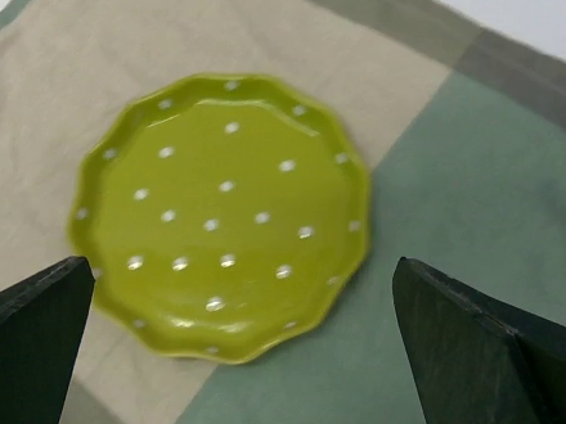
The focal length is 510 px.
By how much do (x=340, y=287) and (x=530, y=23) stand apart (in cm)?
24.1

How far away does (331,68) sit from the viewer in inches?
14.25

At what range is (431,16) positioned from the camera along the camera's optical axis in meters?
0.368

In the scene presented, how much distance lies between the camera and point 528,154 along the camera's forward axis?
1.100ft

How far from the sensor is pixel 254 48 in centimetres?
37.3

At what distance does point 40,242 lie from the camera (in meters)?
0.336

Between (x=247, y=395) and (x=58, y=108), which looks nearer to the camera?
(x=247, y=395)

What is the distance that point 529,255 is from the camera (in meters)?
0.317

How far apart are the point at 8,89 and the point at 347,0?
0.886ft

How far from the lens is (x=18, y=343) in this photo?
10.0 centimetres

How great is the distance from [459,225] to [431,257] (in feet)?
0.091

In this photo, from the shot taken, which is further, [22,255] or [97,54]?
[97,54]

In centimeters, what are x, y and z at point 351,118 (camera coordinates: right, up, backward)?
(4.6, 6.3, -34.8)

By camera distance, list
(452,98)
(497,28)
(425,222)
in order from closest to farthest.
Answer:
(425,222), (452,98), (497,28)

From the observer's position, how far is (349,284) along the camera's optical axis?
315mm

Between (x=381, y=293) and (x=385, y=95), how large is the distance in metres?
0.135

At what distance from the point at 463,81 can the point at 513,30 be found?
64 mm

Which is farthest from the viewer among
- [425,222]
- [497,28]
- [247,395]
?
[497,28]

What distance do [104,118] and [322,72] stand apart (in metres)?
0.162

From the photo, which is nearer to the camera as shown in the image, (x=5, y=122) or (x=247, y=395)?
(x=247, y=395)

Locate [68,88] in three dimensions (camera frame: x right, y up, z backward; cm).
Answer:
(-16.4, 9.5, -37.2)

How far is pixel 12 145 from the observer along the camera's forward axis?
36.0 cm

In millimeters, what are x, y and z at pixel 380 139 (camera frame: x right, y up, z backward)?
(64, 48, -342)
